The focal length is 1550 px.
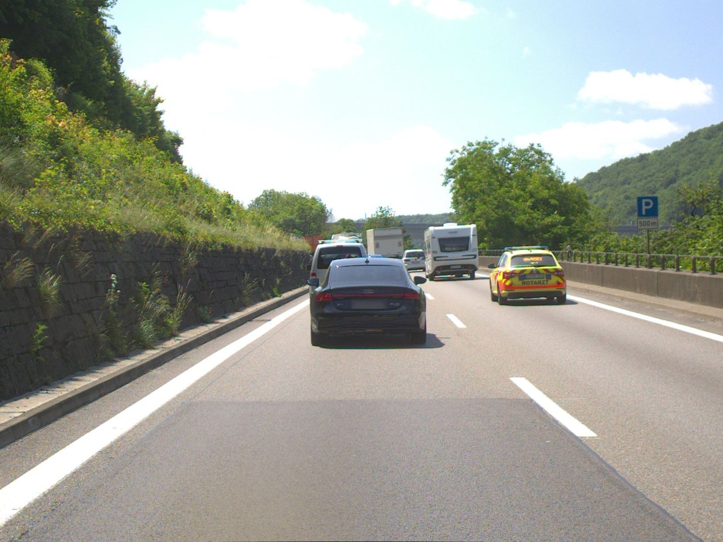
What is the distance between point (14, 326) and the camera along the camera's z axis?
1515 cm

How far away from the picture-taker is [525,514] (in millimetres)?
9062

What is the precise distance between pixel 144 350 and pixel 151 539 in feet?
44.9

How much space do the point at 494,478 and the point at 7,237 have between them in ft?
24.3

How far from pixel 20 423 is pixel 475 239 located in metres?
61.2

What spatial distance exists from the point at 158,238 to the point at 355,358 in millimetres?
6142

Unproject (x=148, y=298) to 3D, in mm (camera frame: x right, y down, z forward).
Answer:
(-3240, 422, 23572)

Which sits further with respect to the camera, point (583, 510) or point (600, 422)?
point (600, 422)

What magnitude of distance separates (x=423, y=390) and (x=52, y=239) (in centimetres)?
475

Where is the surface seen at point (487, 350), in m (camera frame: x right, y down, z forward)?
(1.94, 1.22, 23.96)

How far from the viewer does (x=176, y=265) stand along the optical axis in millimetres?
27692

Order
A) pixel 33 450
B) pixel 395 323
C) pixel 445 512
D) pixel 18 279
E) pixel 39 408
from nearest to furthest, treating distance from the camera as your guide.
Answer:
pixel 445 512 < pixel 33 450 < pixel 39 408 < pixel 18 279 < pixel 395 323

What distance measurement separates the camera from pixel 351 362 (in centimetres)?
2163

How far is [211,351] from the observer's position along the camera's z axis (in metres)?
24.0

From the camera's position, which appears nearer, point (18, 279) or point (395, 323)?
point (18, 279)

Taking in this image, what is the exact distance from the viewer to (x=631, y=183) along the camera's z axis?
43730mm

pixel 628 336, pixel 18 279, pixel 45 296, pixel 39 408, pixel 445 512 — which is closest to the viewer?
pixel 445 512

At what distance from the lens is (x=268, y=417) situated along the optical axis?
14.5 metres

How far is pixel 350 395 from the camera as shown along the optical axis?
54.3ft

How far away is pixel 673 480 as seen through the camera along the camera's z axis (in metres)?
10.4

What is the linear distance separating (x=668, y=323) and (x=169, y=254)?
33.8 feet

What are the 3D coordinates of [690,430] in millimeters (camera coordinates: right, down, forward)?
(2825, 1362, 13323)

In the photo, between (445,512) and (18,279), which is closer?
(445,512)
